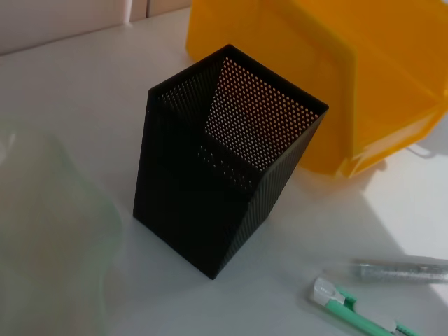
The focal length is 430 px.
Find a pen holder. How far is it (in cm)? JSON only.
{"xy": [224, 162], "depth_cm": 20.4}
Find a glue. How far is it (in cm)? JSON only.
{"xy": [400, 269], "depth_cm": 29.8}
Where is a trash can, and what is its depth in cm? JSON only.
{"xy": [336, 70], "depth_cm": 27.4}
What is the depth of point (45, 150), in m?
0.308
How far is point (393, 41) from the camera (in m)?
0.369
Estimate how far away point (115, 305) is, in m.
0.250
